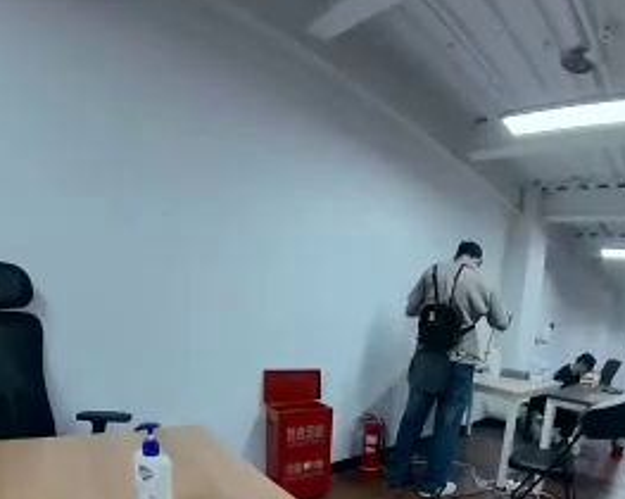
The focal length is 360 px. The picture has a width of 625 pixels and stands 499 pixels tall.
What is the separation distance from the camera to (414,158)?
2.430 m

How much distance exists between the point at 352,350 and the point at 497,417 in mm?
1983

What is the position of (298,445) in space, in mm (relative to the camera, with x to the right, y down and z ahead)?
(-129, 939, 1681)

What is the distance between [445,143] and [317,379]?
1.884 meters

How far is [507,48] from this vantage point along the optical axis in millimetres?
1871

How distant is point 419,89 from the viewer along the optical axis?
2439mm

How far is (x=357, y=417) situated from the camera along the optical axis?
6.913ft

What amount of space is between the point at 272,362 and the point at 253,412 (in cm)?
26.4

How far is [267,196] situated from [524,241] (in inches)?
99.40

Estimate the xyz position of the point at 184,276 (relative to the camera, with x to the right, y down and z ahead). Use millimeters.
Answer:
(-547, 101, 1656)

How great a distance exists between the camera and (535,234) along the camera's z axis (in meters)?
3.089

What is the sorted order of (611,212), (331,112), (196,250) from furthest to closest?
(611,212) > (331,112) > (196,250)

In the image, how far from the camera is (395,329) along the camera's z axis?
2.314 metres

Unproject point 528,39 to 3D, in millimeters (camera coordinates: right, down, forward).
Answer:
(1055, -1268, 1728)

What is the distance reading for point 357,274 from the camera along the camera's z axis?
2171mm

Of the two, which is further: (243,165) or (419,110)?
(419,110)

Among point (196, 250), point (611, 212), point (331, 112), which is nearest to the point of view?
point (196, 250)

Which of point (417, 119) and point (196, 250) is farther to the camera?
point (417, 119)

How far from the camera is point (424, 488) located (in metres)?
1.696

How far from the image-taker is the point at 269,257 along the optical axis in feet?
6.166

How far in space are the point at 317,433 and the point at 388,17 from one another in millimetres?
2302

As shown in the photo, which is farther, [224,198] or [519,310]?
[519,310]

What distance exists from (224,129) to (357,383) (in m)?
1.531
